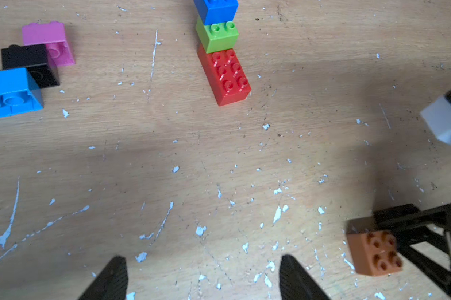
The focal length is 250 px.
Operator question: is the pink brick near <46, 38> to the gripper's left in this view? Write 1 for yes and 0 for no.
1
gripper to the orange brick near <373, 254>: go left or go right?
right
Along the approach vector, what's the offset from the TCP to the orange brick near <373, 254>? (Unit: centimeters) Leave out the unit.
8.0
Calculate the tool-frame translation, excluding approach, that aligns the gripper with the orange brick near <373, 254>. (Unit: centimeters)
right 15.1 and down 9.7
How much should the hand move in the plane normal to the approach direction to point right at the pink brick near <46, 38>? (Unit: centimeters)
left 12.4 and up 5.9
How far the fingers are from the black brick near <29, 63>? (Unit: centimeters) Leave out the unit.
18.9
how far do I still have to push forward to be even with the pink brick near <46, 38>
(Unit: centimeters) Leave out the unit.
14.9
